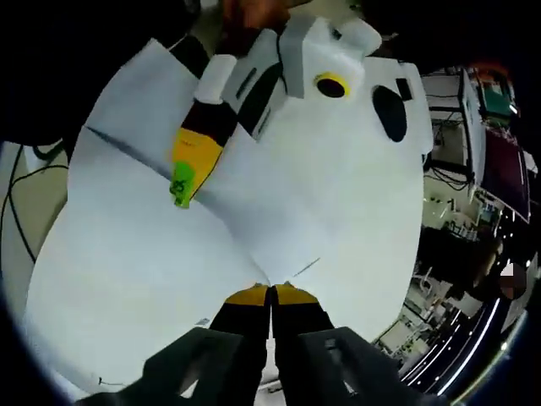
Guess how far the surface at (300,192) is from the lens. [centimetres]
Close to 22.1 cm.
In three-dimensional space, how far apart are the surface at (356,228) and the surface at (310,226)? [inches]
About 3.8 in.
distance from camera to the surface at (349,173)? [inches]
I'd say 9.3 in.
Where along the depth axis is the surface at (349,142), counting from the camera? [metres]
Approximately 0.223 m.
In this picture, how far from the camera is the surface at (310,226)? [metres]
Maybe 0.241 m.
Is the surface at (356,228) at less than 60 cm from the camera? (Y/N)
Y
